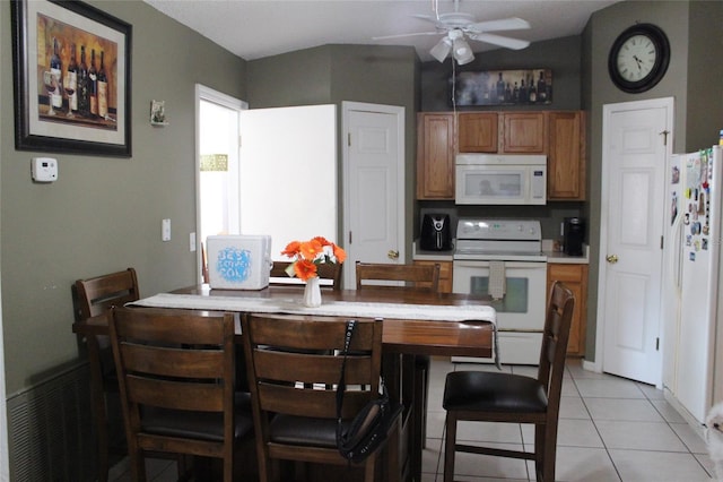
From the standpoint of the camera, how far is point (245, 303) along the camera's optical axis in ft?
9.09

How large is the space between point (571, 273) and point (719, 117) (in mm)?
1491

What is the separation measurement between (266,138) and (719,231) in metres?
2.96

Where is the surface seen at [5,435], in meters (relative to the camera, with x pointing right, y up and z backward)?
(-1.25, -0.68, -2.15)

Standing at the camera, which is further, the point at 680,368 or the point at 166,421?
the point at 680,368

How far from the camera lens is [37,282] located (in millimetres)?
2500

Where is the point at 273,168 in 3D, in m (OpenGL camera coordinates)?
(-0.64, 0.53, -4.49)

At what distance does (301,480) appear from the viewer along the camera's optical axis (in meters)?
2.57

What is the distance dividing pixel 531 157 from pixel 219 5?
9.06 ft

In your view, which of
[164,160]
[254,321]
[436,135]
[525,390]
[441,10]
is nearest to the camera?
[254,321]

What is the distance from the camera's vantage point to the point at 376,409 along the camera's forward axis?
78.6 inches

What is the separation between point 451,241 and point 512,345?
42.6 inches

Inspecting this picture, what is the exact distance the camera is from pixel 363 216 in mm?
4773

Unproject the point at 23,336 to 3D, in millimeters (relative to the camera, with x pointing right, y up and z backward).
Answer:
(-1340, -378, -2438)

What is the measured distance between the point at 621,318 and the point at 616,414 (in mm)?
917

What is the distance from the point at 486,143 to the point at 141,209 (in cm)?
298

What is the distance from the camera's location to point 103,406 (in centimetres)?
266

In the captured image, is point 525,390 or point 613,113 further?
point 613,113

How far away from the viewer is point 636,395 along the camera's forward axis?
417cm

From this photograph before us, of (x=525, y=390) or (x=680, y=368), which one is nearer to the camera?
(x=525, y=390)

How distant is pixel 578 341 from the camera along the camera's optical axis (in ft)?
15.8

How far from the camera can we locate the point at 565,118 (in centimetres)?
498

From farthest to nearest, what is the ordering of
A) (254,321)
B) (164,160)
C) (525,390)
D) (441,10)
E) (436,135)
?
(436,135) → (441,10) → (164,160) → (525,390) → (254,321)
